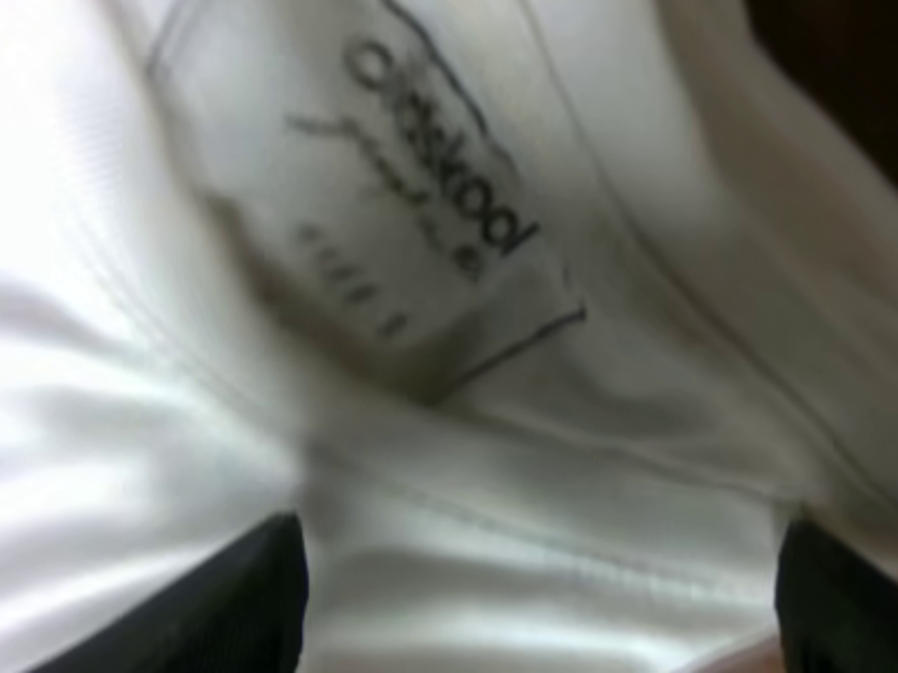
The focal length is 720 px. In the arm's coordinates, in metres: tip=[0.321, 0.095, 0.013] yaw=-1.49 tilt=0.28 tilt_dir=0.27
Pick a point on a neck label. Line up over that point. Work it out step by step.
Neck label: at (394, 203)
Spot straight below the gripper: (548, 511)
Gap right in the picture ≈ -0.022 m
Gap up in the picture ≈ 0.048 m
Picture right, in the arm's axes = (cos(yaw), sin(yaw)) = (cos(-1.49), sin(-1.49)) = (0.081, -0.997)
Picture up, in the arm's axes = (-sin(yaw), cos(yaw)) = (0.997, 0.081)
Move = gap right · picture right + gap up · picture up = -0.022 · (0.081, -0.997) + 0.048 · (0.997, 0.081) = (0.046, 0.026) m
New position = tip + move = (0.321, 0.095) + (0.046, 0.026) = (0.367, 0.121) m
Length of the move = √(0.046² + 0.026²) = 0.053 m
Lined up to begin with (within 0.02 m)? 0.053 ≥ 0.02, so no
